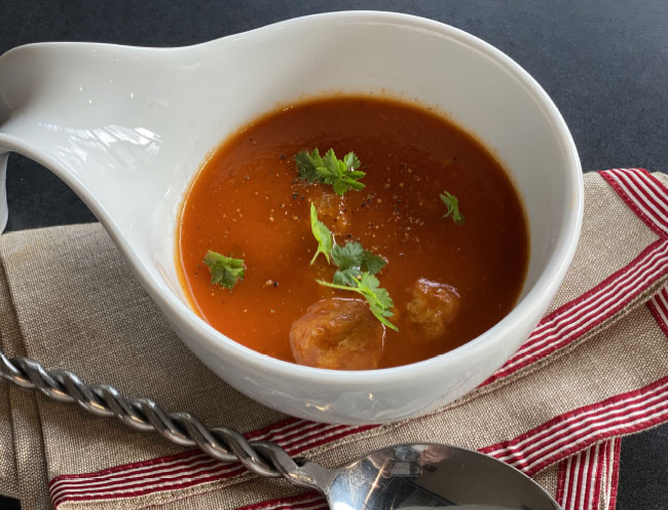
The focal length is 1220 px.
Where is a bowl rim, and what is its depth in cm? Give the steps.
Location: (520, 306)
Endpoints: (310, 380), (539, 84)
Size in the image = sqrt((539 - 310)**2 + (380 - 84)**2) = 374 px
Physical size ~ 10.8 cm
Depth = focal length * physical size / size in the image = 1220 * 10.8 / 374 = 35.2 cm
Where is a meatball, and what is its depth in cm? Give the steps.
Location: (337, 335)
Endpoints: (290, 334), (382, 337)
Size in the image = sqrt((382 - 290)**2 + (337 - 334)**2) = 92 px
Physical size ~ 2.9 cm
Depth = focal length * physical size / size in the image = 1220 * 2.9 / 92 = 38.5 cm
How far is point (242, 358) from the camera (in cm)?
34.2
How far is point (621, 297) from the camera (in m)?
0.416
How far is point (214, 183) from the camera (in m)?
0.427
